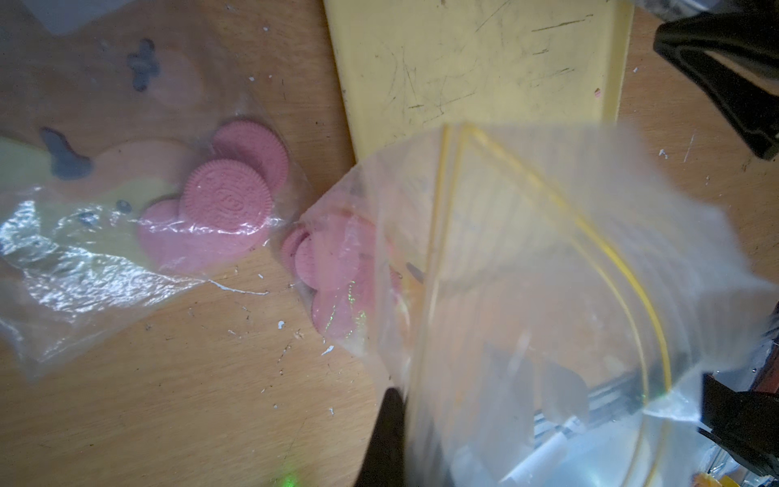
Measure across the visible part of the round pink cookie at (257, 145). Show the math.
Real size ≈ 2.4 cm
Edges: (246, 163), (269, 129)
Size in the image = √((269 − 246)² + (163 − 129)²) = 41 px
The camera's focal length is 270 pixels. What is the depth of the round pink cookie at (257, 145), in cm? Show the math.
Depth = focal length × real size ÷ size in the image = 270 × 2.4 ÷ 41 = 15.8 cm
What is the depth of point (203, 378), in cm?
20.7
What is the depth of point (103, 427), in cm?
19.4
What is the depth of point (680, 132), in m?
0.285
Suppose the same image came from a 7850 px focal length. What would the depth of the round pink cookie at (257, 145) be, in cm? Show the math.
Depth = focal length × real size ÷ size in the image = 7850 × 2.4 ÷ 41 = 459.5 cm
